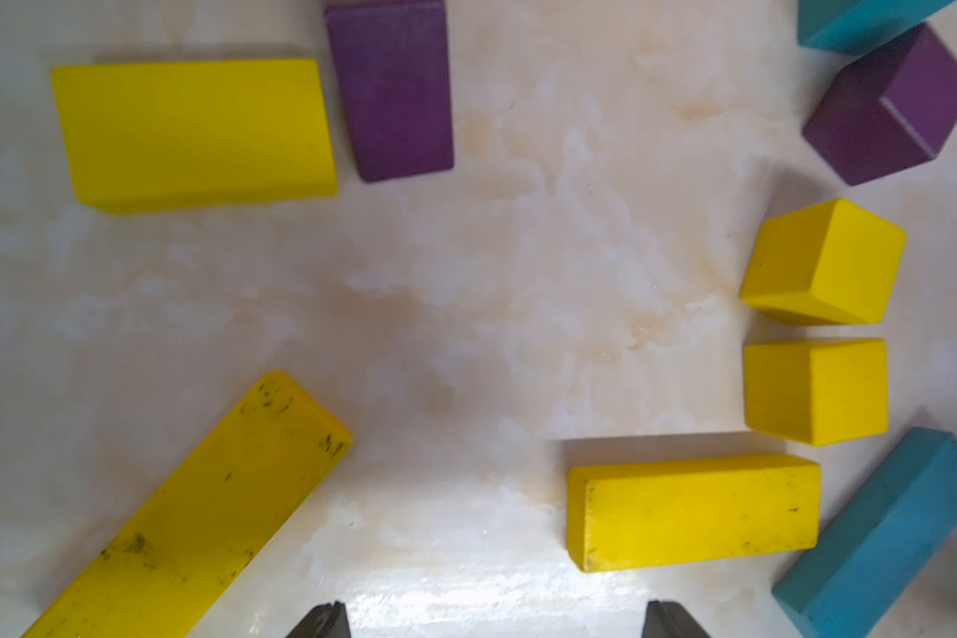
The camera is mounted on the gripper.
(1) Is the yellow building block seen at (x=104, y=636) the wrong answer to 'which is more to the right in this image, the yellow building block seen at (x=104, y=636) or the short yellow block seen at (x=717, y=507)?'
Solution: yes
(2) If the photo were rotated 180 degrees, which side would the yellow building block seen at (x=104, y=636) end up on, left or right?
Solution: right
